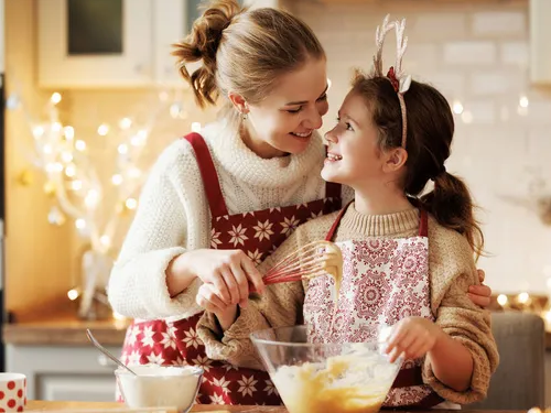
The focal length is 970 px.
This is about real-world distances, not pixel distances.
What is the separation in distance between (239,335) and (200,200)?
0.32m

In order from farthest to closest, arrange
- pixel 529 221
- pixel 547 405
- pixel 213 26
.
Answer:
1. pixel 529 221
2. pixel 547 405
3. pixel 213 26

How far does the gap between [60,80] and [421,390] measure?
1782 millimetres

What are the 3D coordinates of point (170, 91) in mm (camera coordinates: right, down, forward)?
(-349, -380, 3222)

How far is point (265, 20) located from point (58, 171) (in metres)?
1.40

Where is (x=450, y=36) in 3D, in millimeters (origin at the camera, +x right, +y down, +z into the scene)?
(579, -562, 3215)

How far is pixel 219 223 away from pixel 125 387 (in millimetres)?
580

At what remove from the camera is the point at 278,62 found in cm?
182

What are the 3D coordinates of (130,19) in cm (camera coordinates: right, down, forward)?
(-45, -58, 303)

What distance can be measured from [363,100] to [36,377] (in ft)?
4.81

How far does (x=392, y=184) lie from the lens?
1.91 m

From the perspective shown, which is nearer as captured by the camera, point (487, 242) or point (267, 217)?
point (267, 217)

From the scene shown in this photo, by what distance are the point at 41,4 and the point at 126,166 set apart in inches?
23.2

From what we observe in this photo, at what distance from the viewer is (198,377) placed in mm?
1458

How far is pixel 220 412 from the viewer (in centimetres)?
142

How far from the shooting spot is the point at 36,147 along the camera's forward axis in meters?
3.04

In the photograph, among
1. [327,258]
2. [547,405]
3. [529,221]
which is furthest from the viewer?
[529,221]

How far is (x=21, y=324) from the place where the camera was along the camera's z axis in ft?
9.39

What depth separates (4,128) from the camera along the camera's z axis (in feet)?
9.40

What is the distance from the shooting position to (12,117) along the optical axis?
292cm

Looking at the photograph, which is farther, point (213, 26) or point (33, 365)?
point (33, 365)

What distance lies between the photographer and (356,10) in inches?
128

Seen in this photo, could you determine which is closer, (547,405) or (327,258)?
(327,258)
